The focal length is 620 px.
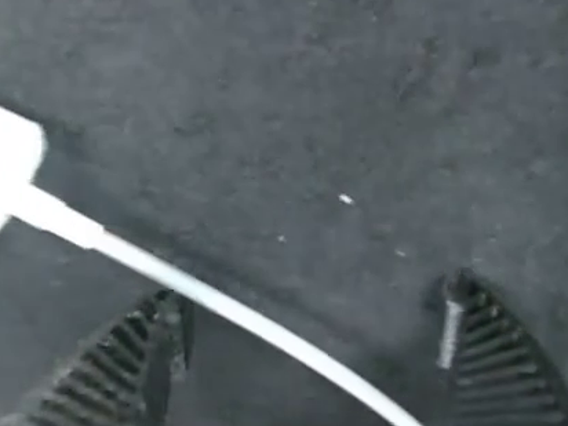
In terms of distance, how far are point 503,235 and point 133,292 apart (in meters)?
0.076

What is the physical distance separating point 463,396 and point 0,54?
97 mm

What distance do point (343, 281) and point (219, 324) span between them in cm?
2.8

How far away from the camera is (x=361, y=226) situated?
0.404 feet

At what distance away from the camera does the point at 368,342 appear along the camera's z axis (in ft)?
0.441

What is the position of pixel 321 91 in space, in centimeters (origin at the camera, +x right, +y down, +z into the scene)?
(0.7, -2.2, 11.2)

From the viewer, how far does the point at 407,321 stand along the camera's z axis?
0.433 ft

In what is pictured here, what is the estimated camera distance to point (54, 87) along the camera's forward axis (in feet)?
0.370

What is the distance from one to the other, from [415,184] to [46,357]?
0.297ft

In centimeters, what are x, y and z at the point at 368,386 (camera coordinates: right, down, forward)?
(1.8, 3.6, 13.2)

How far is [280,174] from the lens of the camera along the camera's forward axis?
11.9cm

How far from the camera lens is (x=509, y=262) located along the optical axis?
126 millimetres

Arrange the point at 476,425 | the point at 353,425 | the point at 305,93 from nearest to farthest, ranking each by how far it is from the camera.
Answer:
1. the point at 476,425
2. the point at 305,93
3. the point at 353,425

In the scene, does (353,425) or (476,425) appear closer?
(476,425)

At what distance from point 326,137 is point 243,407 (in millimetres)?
65

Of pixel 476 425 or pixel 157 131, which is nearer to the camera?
pixel 476 425

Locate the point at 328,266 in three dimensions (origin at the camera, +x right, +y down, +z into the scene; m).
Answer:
(0.009, 0.011, 0.127)

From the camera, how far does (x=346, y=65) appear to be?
109 millimetres

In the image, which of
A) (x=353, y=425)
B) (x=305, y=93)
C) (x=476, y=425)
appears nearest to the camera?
(x=476, y=425)

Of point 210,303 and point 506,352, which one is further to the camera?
point 210,303

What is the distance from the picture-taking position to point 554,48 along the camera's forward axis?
4.23 inches

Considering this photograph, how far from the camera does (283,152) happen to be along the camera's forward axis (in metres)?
0.117
